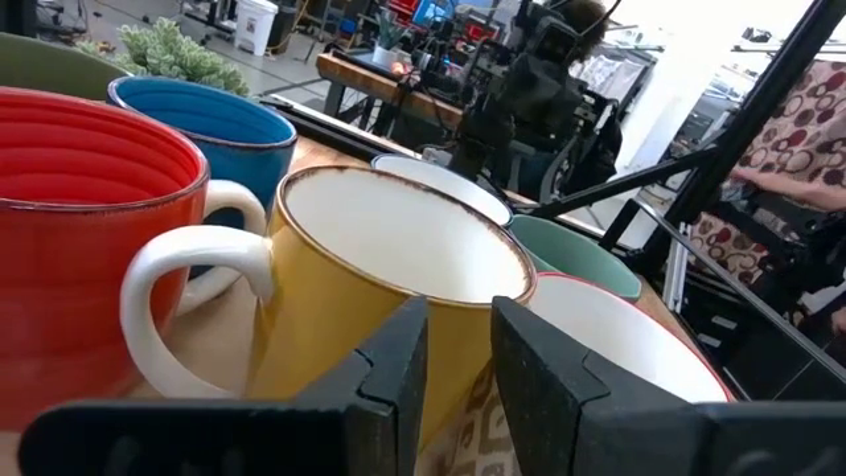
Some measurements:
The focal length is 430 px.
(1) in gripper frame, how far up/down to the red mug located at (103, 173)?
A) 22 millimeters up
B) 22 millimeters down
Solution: A
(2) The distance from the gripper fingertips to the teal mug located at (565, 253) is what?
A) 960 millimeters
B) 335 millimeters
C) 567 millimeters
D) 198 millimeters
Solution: D
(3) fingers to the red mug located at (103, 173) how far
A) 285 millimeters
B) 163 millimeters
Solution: B
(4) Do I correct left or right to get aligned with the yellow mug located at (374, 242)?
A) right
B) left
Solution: B
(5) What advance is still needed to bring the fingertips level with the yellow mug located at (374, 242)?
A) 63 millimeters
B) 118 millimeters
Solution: A
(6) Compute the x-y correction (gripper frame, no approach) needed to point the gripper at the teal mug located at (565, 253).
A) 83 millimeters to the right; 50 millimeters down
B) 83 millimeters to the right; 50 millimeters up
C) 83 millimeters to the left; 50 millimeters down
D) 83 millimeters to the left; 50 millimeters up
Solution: A
